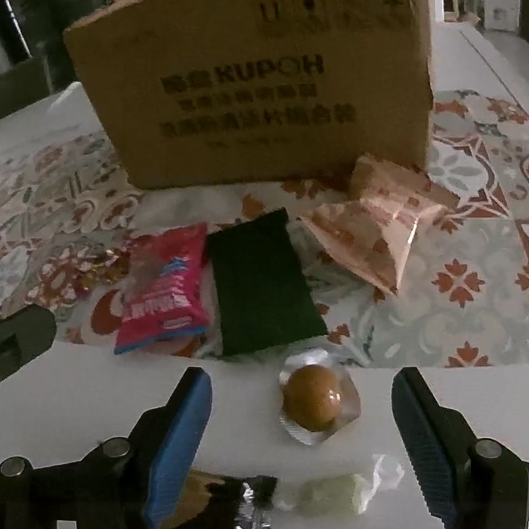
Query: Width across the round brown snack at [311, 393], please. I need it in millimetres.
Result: 25 mm, roughly.
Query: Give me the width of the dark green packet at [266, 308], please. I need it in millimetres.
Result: Maybe 47 mm.
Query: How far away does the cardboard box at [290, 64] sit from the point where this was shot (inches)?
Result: Its depth is about 7.4 in.
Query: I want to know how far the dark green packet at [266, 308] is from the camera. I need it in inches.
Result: Close to 7.4 in.
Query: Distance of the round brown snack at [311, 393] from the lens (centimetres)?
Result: Around 15.0 cm.
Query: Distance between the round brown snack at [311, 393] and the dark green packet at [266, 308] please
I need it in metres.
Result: Approximately 0.053 m.
